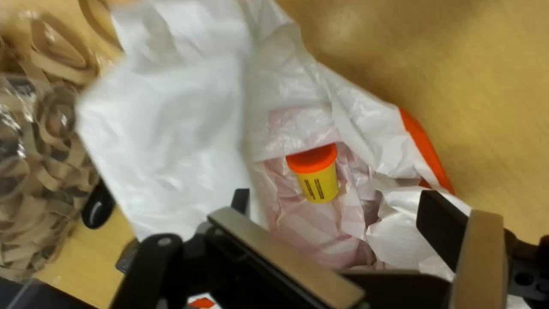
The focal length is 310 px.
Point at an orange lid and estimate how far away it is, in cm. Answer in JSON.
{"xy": [313, 161], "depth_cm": 30.0}
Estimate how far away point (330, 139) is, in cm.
29.3
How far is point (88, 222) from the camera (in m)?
0.38
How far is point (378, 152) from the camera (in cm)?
29.2
